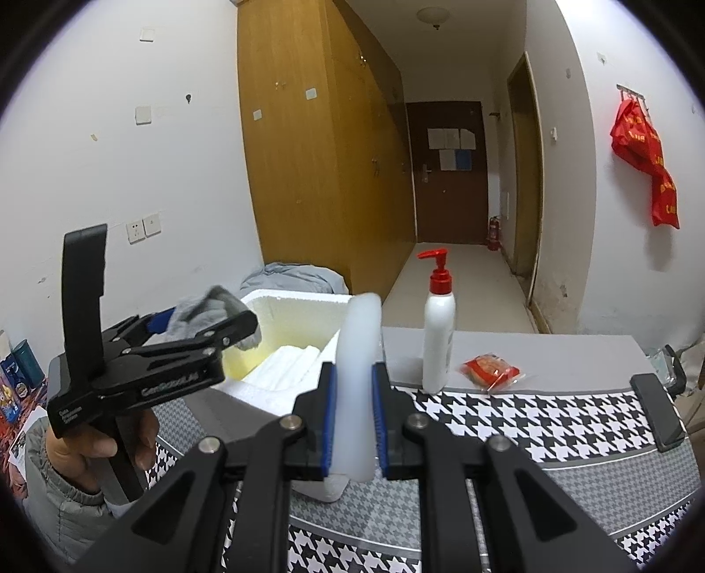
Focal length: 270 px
**Question:** What is the distance between the camera and the houndstooth cloth at x=507, y=419?
**Answer:** Roughly 28.9 cm

**Question:** Camera distance of the red packet at x=491, y=370?
**Answer:** Roughly 34.8 cm

**Question:** Compute the depth difference, the spot at x=460, y=107 minus the spot at x=391, y=336.
**Answer:** Roughly 217.6 cm

**Question:** Measure the white pump bottle at x=439, y=335 to the red packet at x=491, y=370, straight line.
**Answer:** Roughly 11.9 cm

**Question:** For this image, determine the depth of the white foam roll at x=358, y=379.
**Answer:** Roughly 11.6 cm

